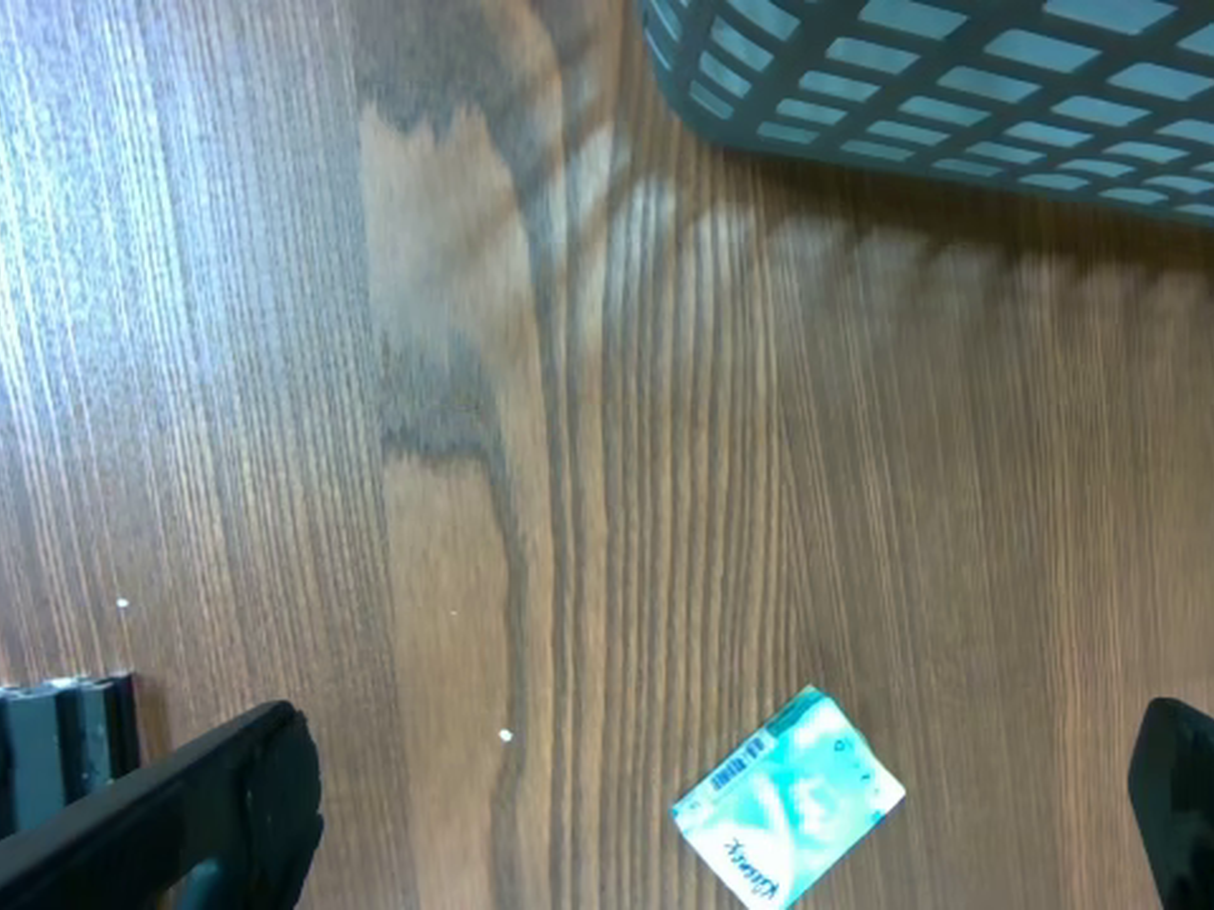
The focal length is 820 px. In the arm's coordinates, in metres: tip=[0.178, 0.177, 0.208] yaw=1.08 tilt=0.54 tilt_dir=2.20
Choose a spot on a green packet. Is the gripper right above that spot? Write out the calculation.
Green packet: at (785, 797)
Spot straight below the gripper: (570, 558)
Gap right in the picture ≈ 0.079 m
Gap up in the picture ≈ -0.088 m
Picture right, in the arm's axes = (cos(yaw), sin(yaw)) = (cos(1.08), sin(1.08)) = (0.471, 0.882)
Picture up, in the arm's axes = (-sin(yaw), cos(yaw)) = (-0.882, 0.471)
Move = gap right × picture right + gap up × picture up = 0.079 × (0.471, 0.882) + (-0.088) × (-0.882, 0.471) = (0.115, 0.028) m
New position = tip + move = (0.178, 0.177) + (0.115, 0.028) = (0.293, 0.205) m
Length of the move = √(0.115² + 0.028²) = 0.118 m
Lined up (within 0.02 m)? 0.118 ≥ 0.02, so no
